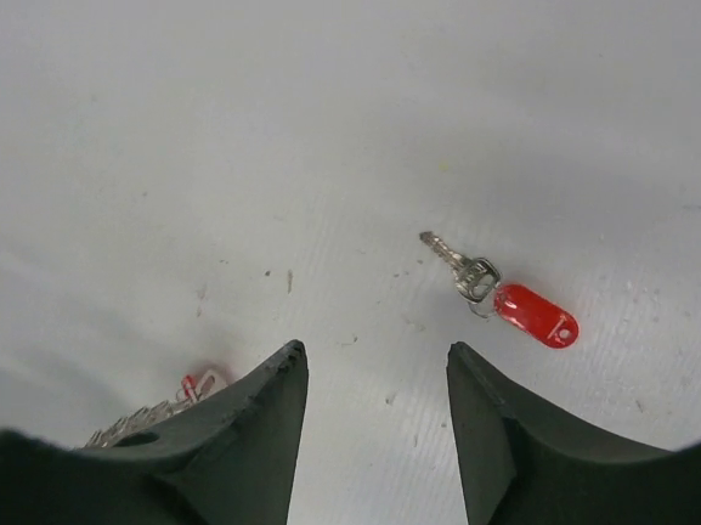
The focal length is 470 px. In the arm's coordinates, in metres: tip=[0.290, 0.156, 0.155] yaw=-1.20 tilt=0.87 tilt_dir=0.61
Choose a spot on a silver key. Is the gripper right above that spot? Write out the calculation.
Silver key: at (475, 276)
Spot straight below the gripper: (441, 314)
Error right in the image ≈ 0.019 m
Error up in the image ≈ 0.022 m
Image right, in the arm's axes = (cos(yaw), sin(yaw)) = (cos(-1.20), sin(-1.20)) = (0.362, -0.932)
Image up, in the arm's axes = (-sin(yaw), cos(yaw)) = (0.932, 0.362)
Move = error right × image right + error up × image up = 0.019 × (0.362, -0.932) + 0.022 × (0.932, 0.362) = (0.027, -0.010) m
New position = tip + move = (0.290, 0.156) + (0.027, -0.010) = (0.317, 0.146) m
Distance to move = √(0.027² + (-0.010)²) = 0.029 m
Lined up (within 0.02 m)? 0.029 ≥ 0.02, so no
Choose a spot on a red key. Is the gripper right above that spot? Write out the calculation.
Red key: at (524, 309)
Spot straight below the gripper: (441, 314)
Error right in the image ≈ 0.047 m
Error up in the image ≈ 0.004 m
Image right, in the arm's axes = (cos(yaw), sin(yaw)) = (cos(-1.20), sin(-1.20)) = (0.362, -0.932)
Image up, in the arm's axes = (-sin(yaw), cos(yaw)) = (0.932, 0.362)
Move = error right × image right + error up × image up = 0.047 × (0.362, -0.932) + 0.004 × (0.932, 0.362) = (0.021, -0.042) m
New position = tip + move = (0.290, 0.156) + (0.021, -0.042) = (0.311, 0.114) m
Distance to move = √(0.021² + (-0.042)²) = 0.047 m
Lined up (within 0.02 m)? 0.047 ≥ 0.02, so no
